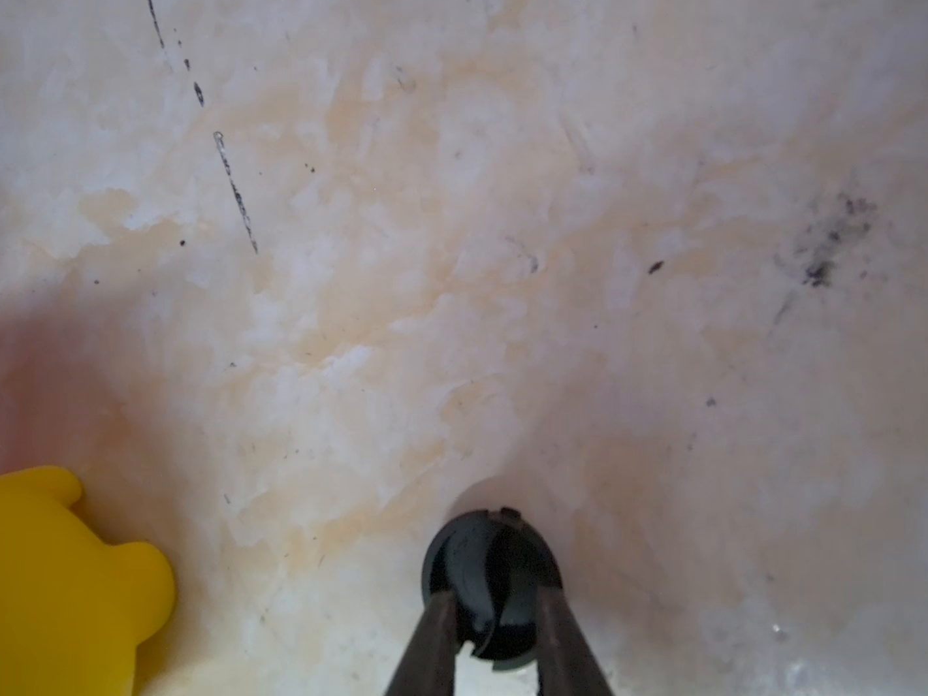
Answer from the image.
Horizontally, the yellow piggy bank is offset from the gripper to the left.
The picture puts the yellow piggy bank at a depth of 9.8 centimeters.
